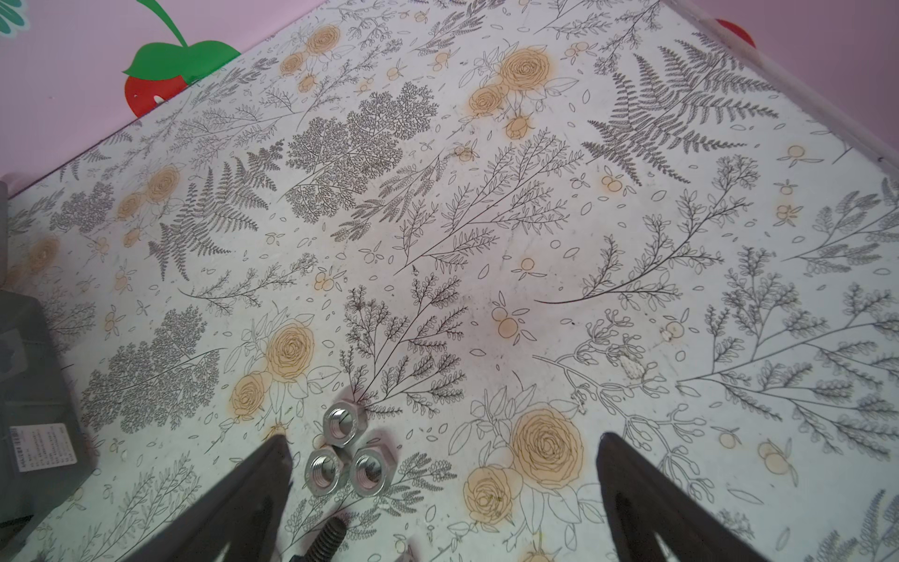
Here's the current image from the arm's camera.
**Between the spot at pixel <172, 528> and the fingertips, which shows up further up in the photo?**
the fingertips

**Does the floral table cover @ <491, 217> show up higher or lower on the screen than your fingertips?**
higher

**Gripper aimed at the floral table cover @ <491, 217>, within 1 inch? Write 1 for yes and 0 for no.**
0

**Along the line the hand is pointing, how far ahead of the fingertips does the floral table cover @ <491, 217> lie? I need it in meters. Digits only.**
0.162

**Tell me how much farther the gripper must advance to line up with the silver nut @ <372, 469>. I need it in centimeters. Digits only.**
5.9

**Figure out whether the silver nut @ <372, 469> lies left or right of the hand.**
left

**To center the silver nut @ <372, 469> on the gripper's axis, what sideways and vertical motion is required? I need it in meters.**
left: 0.044, down: 0.096

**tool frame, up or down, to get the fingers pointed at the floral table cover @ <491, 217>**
up

